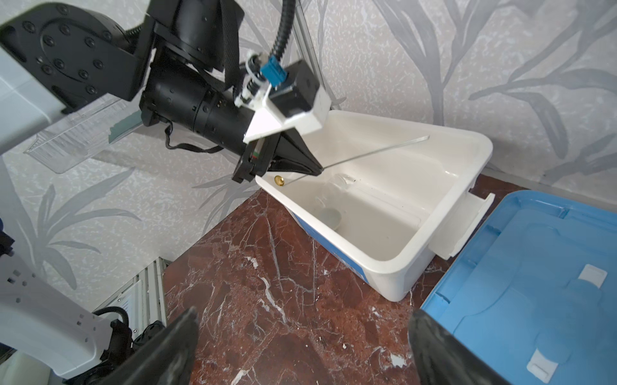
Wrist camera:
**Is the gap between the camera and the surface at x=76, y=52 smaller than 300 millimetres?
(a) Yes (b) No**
a

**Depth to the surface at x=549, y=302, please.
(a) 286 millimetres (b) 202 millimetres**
a

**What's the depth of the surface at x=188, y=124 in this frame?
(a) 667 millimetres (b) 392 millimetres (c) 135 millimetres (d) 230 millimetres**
d

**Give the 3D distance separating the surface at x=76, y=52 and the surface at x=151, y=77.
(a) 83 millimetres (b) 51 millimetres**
b

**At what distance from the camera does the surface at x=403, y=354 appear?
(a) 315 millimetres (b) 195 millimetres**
a

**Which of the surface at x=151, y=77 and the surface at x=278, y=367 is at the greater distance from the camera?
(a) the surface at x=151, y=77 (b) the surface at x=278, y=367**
b

